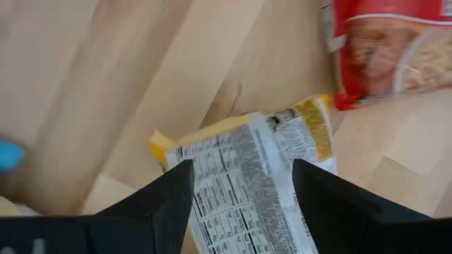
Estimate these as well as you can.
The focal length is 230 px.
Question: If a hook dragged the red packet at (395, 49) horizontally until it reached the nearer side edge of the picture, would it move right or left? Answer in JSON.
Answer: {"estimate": "right"}

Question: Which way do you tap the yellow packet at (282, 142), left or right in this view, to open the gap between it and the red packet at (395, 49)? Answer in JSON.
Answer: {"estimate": "left"}

